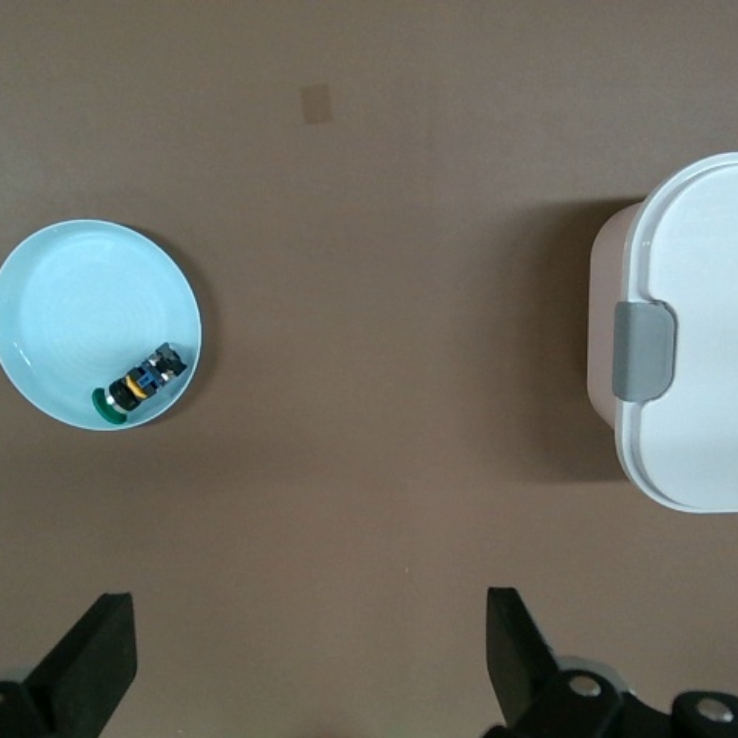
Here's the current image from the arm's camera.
Aligning the claw with the plate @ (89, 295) in the gripper frame takes 0.223m left and 0.101m up.
The approach depth from the fingertips to the plate is about 0.371m.
